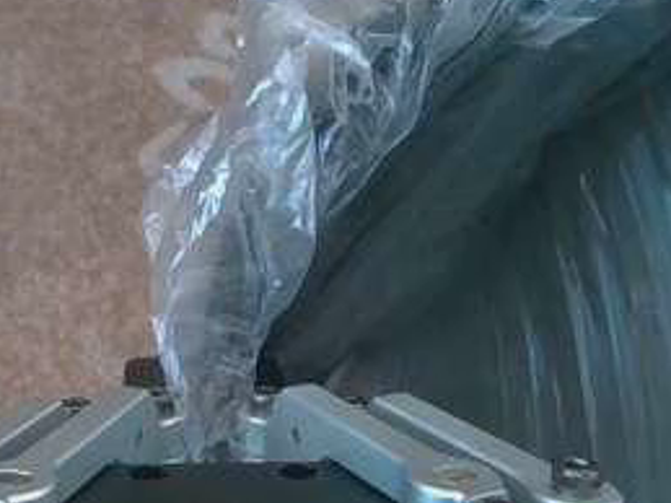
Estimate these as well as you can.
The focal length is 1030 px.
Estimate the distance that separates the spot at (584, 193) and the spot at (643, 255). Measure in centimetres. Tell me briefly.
roughly 2.2cm
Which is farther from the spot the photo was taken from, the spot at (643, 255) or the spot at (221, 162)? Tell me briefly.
The more distant is the spot at (643, 255).
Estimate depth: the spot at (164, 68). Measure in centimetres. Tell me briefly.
About 55.8cm.
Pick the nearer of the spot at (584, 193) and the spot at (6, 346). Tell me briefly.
Should be the spot at (584, 193).
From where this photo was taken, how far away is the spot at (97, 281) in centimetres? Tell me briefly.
Close to 48.8cm.
